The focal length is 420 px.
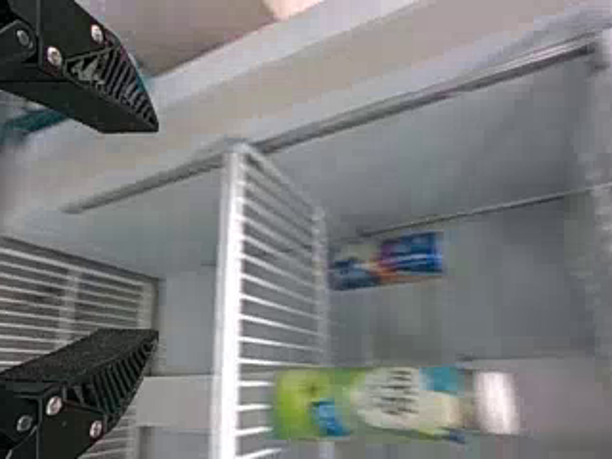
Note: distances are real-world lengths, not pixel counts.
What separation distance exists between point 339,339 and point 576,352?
30.1 cm

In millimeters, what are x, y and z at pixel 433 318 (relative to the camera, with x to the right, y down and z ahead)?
(179, 125, 586)

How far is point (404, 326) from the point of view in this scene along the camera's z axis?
1.972 ft

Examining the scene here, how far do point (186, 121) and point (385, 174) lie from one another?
220mm

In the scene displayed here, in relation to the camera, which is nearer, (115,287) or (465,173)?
(465,173)

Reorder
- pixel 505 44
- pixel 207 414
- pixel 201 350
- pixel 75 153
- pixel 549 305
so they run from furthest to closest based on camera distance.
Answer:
pixel 201 350 → pixel 207 414 → pixel 549 305 → pixel 75 153 → pixel 505 44

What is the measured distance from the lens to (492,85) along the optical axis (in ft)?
1.057

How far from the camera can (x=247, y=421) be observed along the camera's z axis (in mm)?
330

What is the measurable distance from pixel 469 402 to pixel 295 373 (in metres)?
0.135

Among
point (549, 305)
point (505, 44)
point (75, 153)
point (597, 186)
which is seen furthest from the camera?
point (549, 305)

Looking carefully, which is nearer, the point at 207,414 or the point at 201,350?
the point at 207,414

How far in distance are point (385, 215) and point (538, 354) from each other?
10.15 inches

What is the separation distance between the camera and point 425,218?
590 mm

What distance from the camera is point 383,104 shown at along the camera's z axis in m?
0.345

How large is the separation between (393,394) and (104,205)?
39.7cm

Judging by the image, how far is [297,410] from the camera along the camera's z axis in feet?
1.052

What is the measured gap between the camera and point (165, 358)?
79.2cm

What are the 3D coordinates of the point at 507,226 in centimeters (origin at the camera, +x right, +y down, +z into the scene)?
(27.6, -0.4, 57.0)

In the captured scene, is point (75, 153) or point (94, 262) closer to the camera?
point (75, 153)

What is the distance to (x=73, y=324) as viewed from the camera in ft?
2.249

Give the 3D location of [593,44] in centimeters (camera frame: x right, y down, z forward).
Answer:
(19.6, -12.6, 28.2)

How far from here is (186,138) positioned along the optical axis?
1.238 ft

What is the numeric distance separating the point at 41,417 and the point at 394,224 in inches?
21.16
